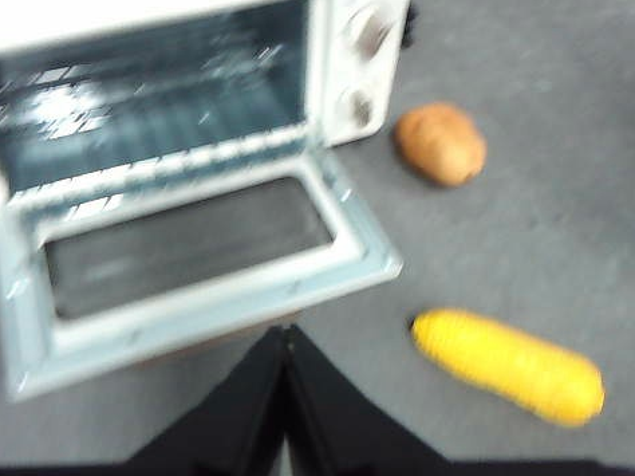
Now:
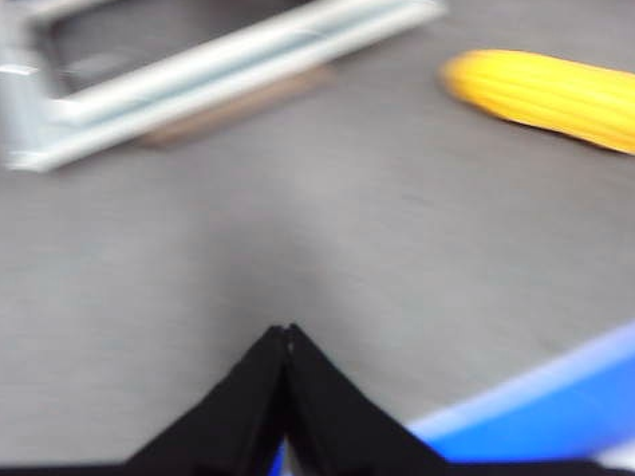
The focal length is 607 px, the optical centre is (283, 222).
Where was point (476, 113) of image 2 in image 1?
[427, 364]
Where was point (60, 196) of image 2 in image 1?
[40, 412]
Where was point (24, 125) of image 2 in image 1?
[19, 354]
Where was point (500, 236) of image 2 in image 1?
out of view
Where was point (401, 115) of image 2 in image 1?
[362, 359]
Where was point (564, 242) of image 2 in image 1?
out of view
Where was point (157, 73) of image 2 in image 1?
[147, 309]
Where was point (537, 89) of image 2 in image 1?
[480, 359]
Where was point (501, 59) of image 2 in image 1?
[451, 326]
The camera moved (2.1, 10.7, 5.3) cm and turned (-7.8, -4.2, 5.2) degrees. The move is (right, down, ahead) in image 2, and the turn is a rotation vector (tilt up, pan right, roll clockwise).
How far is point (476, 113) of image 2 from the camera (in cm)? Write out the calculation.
Same point in image 1: (427, 364)
Lens distortion: small
Without the rotation = (427, 364) rotated by (7.8, 4.2, -5.2) degrees = (480, 266)
Shift in y = 266 - 113 = 153 px
Pixels from centre = 266 - 222 = 44 px
Depth = (focal length * move down - pixels from centre * move ahead) / shift = (607 * 10.7 - 44 * 5.3) / 153 = (6494.9 - 233.2) / 153 = 6261.7 / 153 = 40.9 cm
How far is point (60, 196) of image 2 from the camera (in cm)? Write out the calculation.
Same point in image 1: (40, 412)
Lens distortion: small
Without the rotation = (40, 412) rotated by (7.8, 4.2, -5.2) degrees = (111, 339)
Shift in y = 339 - 196 = 143 px
Pixels from centre = 339 - 222 = 117 px
Depth = (focal length * move down - pixels from centre * move ahead) / shift = (607 * 10.7 - 117 * 5.3) / 143 = (6494.9 - 620.1) / 143 = 5874.8 / 143 = 41.1 cm
